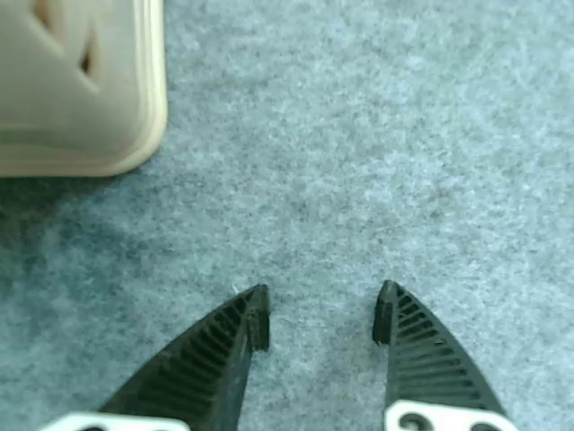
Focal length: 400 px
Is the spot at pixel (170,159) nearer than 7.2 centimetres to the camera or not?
No.

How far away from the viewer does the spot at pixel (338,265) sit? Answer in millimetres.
129 millimetres.

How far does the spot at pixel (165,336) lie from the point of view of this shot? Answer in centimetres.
12.3 centimetres.

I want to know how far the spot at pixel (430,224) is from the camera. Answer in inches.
5.2 inches.

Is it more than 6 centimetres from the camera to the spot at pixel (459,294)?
Yes.

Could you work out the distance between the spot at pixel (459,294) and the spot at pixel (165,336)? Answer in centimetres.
9.3 centimetres.

